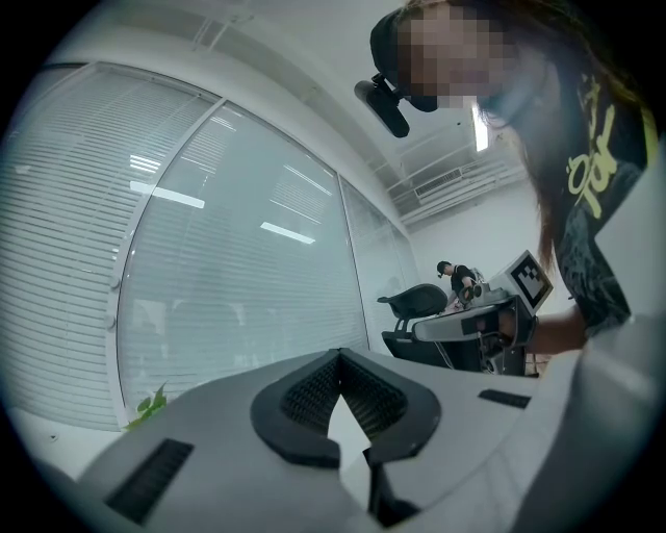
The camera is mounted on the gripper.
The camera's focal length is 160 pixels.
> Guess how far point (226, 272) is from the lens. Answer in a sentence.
It's about 46.4 centimeters away.
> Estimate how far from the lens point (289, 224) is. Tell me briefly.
75.1 centimeters, roughly.
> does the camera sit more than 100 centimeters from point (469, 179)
Yes
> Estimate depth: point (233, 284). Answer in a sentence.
It's roughly 47.2 centimeters from the lens.
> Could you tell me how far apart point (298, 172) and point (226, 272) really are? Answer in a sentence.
That's roughly 81.3 centimeters.
